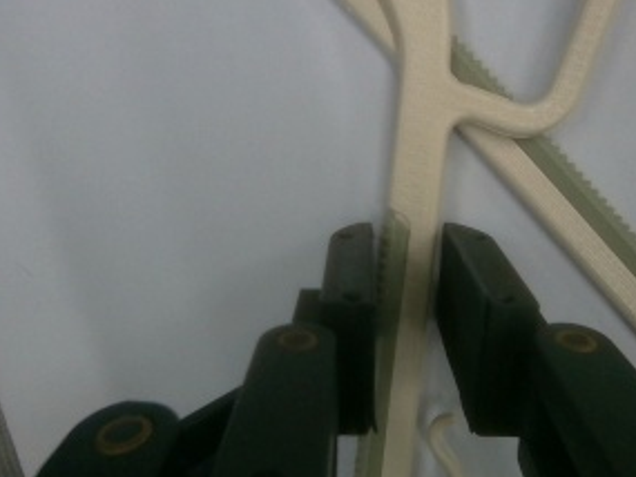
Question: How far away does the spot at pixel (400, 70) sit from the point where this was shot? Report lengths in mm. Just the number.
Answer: 100

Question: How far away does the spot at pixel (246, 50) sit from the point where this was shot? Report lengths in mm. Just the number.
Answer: 110

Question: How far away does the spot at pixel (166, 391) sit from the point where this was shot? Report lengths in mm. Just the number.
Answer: 120

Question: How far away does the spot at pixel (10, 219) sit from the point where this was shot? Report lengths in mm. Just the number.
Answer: 123

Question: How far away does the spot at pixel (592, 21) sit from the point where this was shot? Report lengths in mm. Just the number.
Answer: 97

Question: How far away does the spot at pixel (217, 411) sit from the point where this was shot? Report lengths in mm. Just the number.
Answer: 64

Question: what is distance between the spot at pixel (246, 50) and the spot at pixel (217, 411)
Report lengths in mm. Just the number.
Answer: 80

